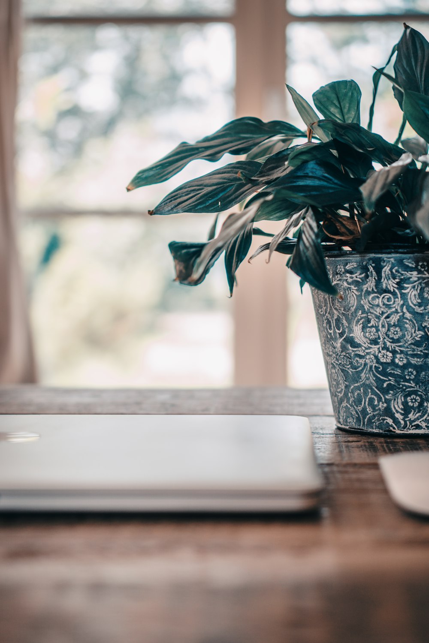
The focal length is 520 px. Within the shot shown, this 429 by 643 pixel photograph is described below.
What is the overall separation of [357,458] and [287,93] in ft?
6.49

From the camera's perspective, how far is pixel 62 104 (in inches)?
84.1

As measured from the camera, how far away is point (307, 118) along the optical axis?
507 millimetres

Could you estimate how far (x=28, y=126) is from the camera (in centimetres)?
215

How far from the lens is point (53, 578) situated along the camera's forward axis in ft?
0.76

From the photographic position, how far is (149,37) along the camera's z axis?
6.91 feet

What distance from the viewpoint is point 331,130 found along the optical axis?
46 centimetres

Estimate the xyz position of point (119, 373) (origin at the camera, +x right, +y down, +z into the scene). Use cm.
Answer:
(-41, 23, 226)

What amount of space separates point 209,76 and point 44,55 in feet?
2.25

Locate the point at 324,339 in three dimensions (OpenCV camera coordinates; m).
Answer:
(0.11, 0.02, 0.51)

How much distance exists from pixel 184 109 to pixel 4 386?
160cm

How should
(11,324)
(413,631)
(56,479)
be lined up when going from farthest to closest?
(11,324), (56,479), (413,631)

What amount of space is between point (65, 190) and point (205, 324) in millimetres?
811

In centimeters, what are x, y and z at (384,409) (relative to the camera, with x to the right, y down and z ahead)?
(15, 8, 47)

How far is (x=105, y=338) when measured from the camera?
226 cm

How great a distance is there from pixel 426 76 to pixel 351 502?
368 millimetres

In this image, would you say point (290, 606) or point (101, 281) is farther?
point (101, 281)

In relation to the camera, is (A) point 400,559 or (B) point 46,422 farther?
(B) point 46,422

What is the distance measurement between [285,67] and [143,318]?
3.87 ft

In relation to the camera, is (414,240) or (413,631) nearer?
(413,631)

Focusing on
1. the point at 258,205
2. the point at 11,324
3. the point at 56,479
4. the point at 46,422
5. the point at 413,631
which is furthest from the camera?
the point at 11,324

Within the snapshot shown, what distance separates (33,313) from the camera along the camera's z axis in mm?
2244

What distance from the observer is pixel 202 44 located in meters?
2.10
